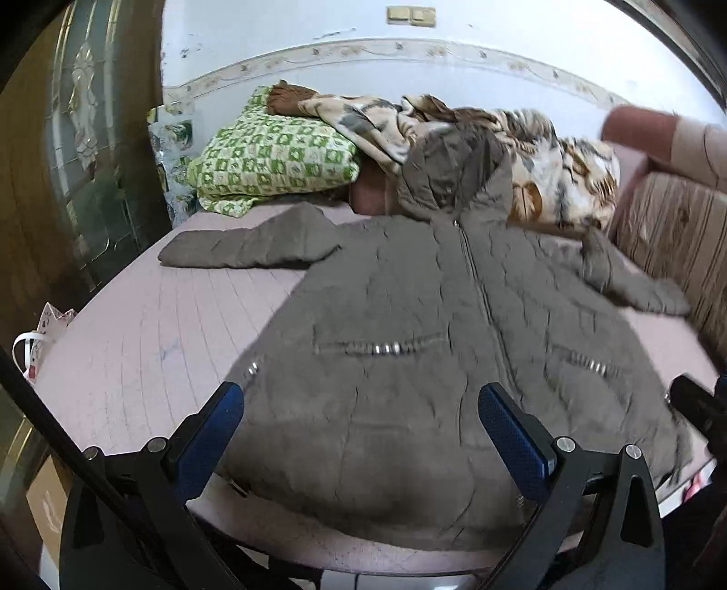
Measure how much further back the green checked pillow seen at 272,159 is relative to the pink bed seen at 136,336.
roughly 29.5 cm
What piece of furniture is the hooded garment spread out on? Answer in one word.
Bed
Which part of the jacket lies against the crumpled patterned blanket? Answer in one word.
Hood
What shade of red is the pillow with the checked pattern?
It's green and white, not red
